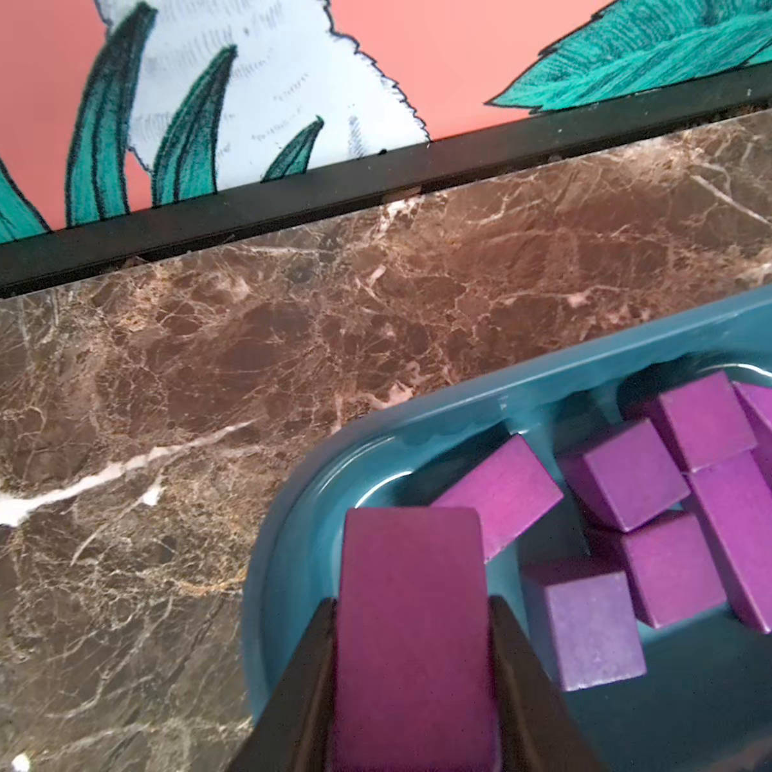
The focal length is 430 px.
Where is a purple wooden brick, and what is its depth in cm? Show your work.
Pixel: (448, 725)
Edge pixels: (336, 639), (488, 639)
Span in the image = 488 - 336 = 152 px
True span ≈ 2.7 cm
Distance from the camera = focal length × true span / span in the image = 430 × 2.7 / 152 = 7.6 cm
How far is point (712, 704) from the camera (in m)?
0.167
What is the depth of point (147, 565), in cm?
17.2
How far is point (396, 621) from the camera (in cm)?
7.8
